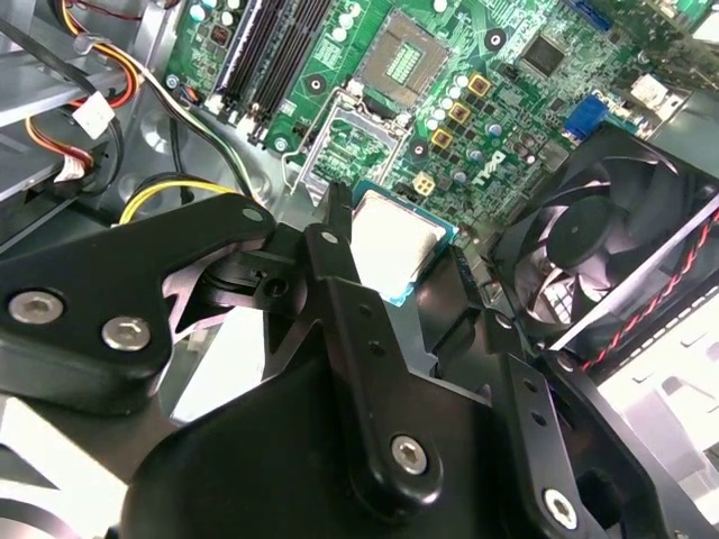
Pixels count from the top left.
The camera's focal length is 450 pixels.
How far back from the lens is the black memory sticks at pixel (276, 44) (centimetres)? 25.1 cm
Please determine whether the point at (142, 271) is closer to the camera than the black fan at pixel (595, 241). Yep
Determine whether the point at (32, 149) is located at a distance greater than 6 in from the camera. Yep
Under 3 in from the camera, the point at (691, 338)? Nope
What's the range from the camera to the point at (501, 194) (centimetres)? 30.0 cm
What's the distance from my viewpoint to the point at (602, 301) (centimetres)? 17.0 cm
